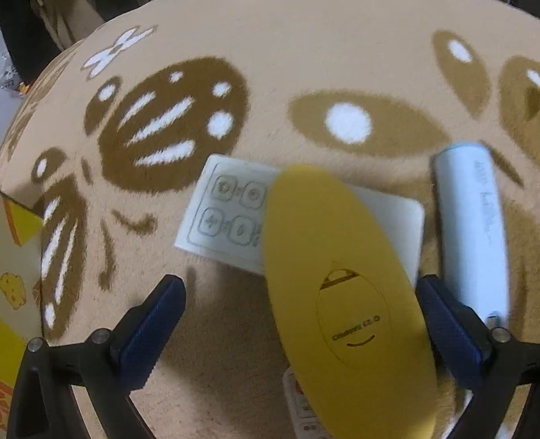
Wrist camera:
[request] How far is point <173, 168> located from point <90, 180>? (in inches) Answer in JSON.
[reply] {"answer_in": 2.9}
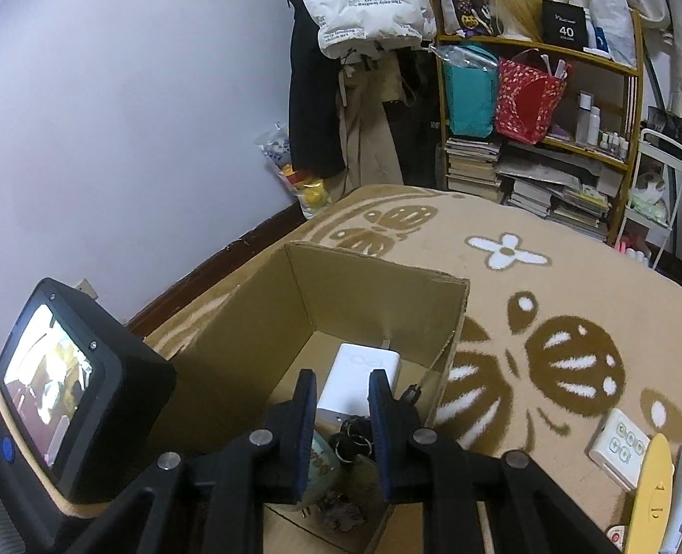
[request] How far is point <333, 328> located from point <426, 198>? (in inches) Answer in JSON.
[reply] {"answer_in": 13.5}
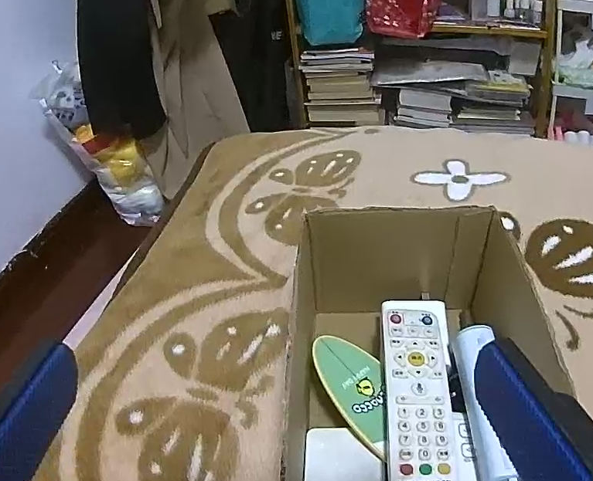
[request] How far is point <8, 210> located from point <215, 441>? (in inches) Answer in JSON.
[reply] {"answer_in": 40.0}
